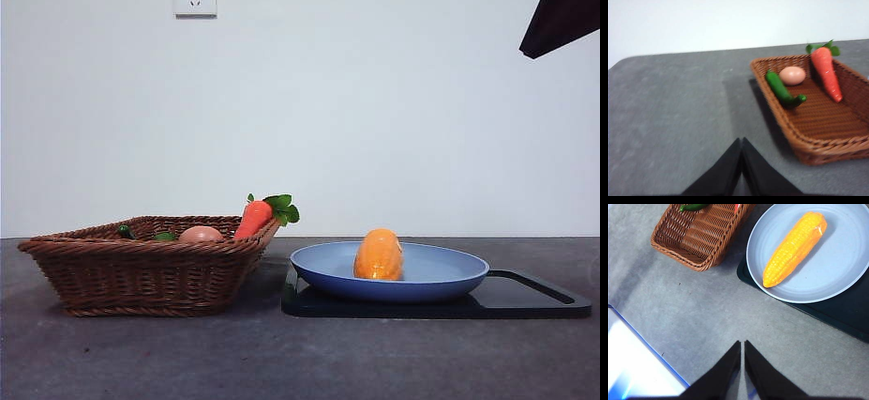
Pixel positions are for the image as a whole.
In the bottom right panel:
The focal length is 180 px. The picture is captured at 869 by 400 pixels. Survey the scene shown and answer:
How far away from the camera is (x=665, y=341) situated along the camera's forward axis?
39.2 cm

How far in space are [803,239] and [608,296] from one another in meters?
0.525

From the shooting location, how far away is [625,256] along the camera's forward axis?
0.533m

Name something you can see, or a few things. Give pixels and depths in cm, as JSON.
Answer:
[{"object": "flat black tray", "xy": [852, 314], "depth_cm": 26.6}, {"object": "orange-yellow corn", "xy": [795, 247], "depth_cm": 27.9}, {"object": "brown wicker basket", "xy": [702, 240], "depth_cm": 41.1}, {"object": "light-blue plate", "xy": [836, 270], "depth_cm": 28.7}]

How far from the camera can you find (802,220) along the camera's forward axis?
0.279 meters

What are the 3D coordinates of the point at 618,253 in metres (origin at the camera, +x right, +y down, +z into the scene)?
(-0.367, -0.143, 0.550)

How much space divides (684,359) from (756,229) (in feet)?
0.929

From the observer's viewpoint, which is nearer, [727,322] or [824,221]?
[824,221]

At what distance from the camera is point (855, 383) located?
24.6 centimetres

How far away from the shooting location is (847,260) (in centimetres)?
28.3

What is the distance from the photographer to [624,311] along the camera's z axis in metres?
0.470

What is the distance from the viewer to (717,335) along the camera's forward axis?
346 mm

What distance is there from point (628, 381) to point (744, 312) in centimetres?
30.3

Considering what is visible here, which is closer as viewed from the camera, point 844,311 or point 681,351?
point 844,311

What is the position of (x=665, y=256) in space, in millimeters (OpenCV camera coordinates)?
(-192, -113, 464)

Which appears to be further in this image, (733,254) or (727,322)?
(733,254)

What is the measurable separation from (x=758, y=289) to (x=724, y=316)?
0.273 ft

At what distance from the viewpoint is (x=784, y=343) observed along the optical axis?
29.5cm
